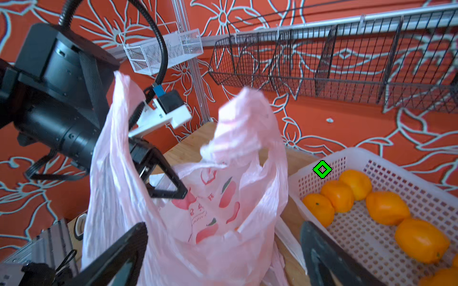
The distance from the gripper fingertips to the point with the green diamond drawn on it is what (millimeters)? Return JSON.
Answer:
{"answer_mm": 443}
